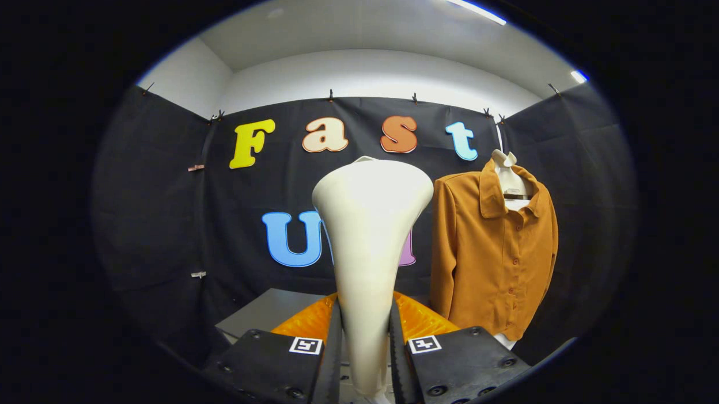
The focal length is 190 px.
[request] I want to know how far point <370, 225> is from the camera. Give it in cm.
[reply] 11.5 centimetres
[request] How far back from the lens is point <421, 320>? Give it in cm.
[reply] 8.4 centimetres
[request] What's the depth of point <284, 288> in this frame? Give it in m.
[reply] 0.875 metres
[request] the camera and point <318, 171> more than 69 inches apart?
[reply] no
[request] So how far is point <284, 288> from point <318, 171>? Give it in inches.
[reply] 29.6 inches
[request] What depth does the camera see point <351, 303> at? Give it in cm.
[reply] 10.3 centimetres
